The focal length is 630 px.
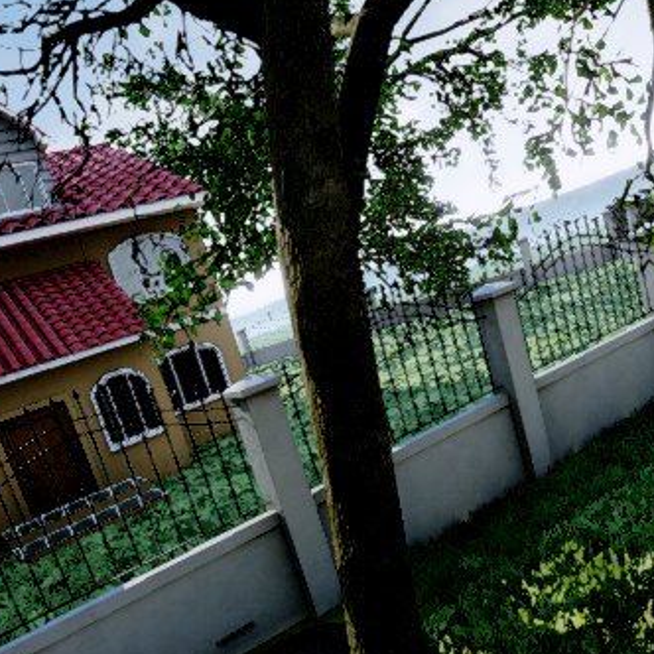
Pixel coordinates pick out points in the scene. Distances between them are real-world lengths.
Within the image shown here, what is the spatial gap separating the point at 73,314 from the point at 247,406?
911 centimetres

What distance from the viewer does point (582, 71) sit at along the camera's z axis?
296 inches

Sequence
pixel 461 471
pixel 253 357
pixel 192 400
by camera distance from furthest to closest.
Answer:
pixel 253 357 → pixel 192 400 → pixel 461 471

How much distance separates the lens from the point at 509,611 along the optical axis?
506 centimetres

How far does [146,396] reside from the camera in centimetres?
1382

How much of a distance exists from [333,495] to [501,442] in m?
5.09

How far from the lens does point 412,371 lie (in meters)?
18.6

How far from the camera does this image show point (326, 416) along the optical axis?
11.8 feet

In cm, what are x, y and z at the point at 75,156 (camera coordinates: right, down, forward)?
(-773, -505, 1976)

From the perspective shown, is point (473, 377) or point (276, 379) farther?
point (473, 377)

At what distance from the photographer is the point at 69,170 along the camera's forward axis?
18471 mm

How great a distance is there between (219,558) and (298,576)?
959 mm

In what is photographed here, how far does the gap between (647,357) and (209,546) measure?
7640 millimetres

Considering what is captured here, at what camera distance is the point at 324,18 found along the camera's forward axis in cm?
380

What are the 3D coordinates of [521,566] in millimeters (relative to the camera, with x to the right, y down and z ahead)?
(1831, 2293, 5911)

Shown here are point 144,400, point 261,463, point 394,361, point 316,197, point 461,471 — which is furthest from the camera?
point 394,361

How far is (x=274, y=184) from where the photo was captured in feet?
12.4

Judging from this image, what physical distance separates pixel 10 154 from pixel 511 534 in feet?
45.4

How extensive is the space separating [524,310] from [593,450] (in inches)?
602

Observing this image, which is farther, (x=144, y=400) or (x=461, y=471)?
(x=144, y=400)

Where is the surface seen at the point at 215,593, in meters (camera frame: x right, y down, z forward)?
(-1.08, 2.60, 5.70)

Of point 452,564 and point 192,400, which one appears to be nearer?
point 452,564

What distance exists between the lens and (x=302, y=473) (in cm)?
632
